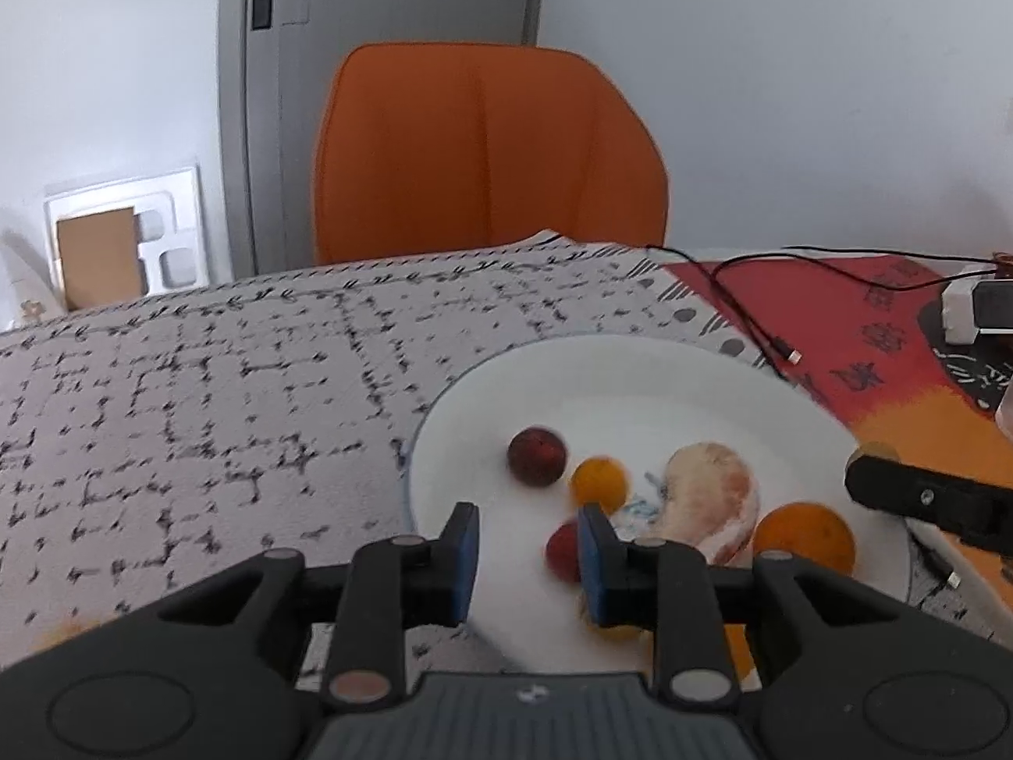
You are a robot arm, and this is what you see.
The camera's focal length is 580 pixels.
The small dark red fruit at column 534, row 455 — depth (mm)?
240 millimeters
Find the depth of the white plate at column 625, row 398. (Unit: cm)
28.5 centimeters
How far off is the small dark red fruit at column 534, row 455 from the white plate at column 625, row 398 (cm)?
6.8 centimeters
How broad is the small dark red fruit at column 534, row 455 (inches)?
1.0 inches
